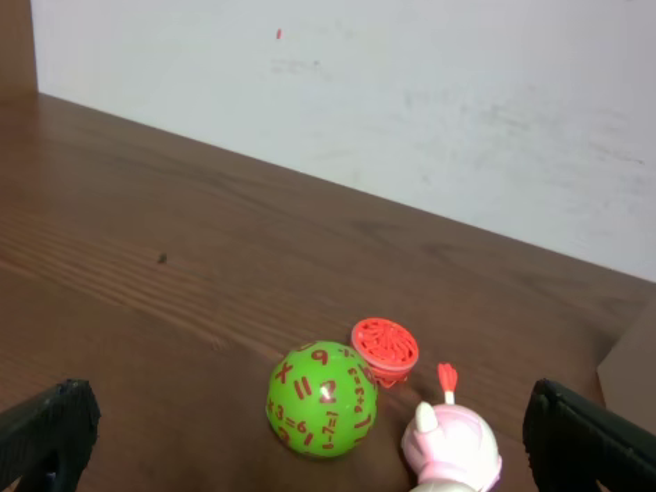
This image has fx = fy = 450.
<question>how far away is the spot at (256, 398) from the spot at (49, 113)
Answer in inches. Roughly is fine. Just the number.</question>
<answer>21</answer>
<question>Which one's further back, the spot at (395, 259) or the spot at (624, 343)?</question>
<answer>spot at (395, 259)</answer>
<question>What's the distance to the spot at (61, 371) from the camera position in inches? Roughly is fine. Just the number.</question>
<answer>11</answer>
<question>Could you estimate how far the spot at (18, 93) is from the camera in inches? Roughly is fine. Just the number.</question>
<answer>24</answer>
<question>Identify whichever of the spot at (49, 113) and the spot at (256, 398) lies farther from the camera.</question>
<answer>spot at (49, 113)</answer>
